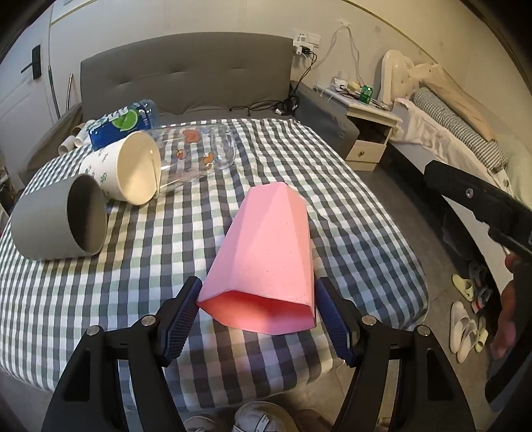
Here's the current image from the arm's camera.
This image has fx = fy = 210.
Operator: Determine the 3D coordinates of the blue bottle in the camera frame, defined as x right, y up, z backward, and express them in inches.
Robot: (-7.4, 5.7, -8.4)
